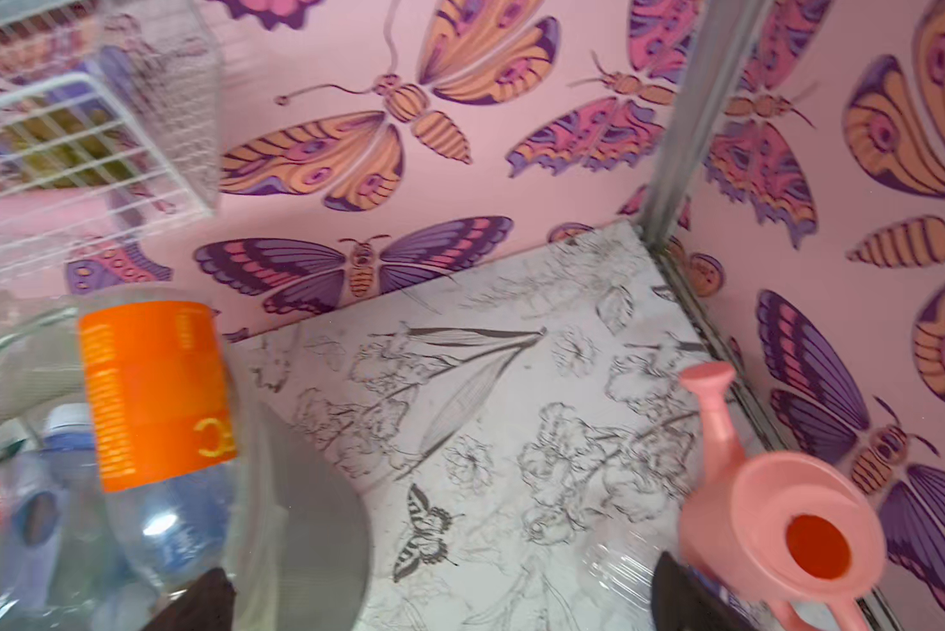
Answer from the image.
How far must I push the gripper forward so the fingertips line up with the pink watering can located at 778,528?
6.3in.
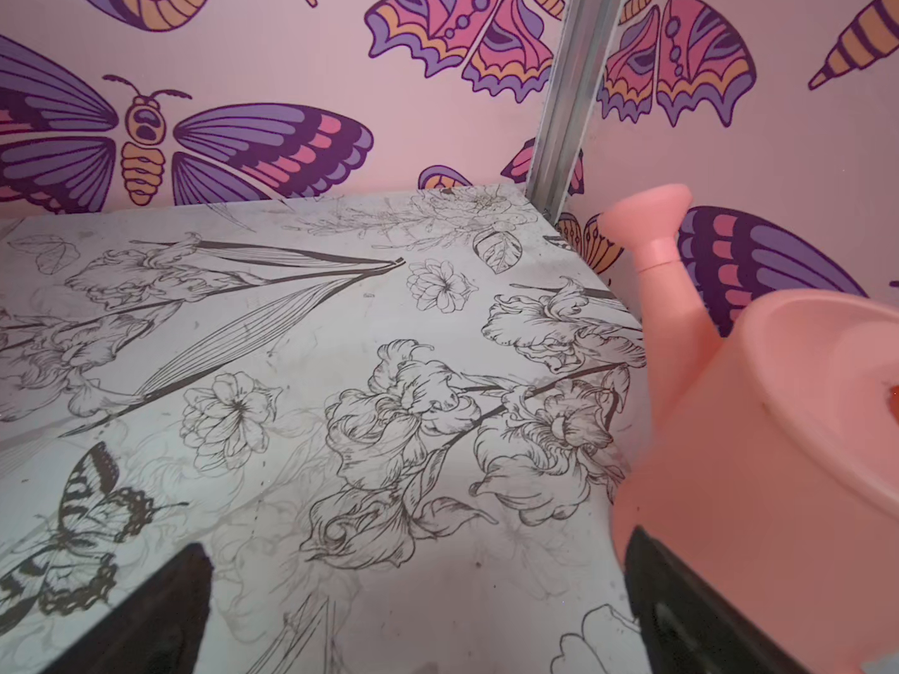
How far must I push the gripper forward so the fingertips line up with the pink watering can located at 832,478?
0.9in.
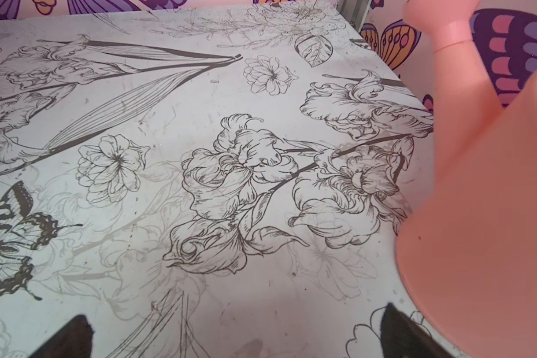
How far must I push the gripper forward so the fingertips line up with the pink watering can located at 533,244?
1.0in.
